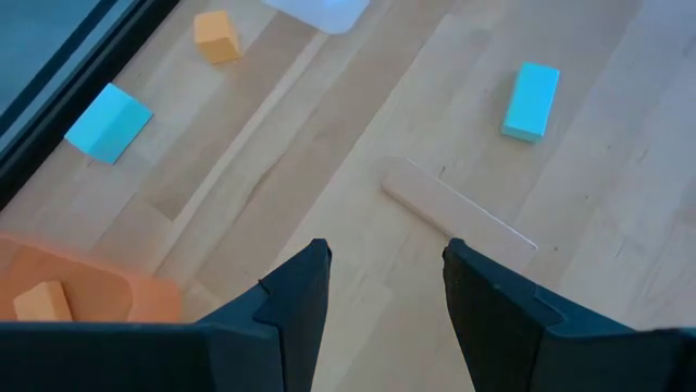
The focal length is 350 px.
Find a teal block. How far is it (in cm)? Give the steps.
Location: (531, 100)
Edges: (521, 140), (540, 64)
Apparent span = sqrt((540 - 521)**2 + (140 - 64)**2) = 78 px
Physical span ~ 6.5 cm
Distance = focal length * physical span / apparent span = 350 * 6.5 / 78 = 29.2 cm
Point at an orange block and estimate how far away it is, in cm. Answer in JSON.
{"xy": [44, 299], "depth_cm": 27.3}
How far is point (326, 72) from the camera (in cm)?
32.2
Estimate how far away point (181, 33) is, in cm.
34.8
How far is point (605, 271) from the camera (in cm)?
25.8
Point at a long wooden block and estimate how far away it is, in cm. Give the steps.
Location: (457, 212)
Edges: (385, 168), (527, 263)
Apparent span = sqrt((527 - 385)**2 + (263 - 168)**2) = 171 px
Physical span ~ 13.1 cm
Distance = focal length * physical span / apparent span = 350 * 13.1 / 171 = 26.8 cm
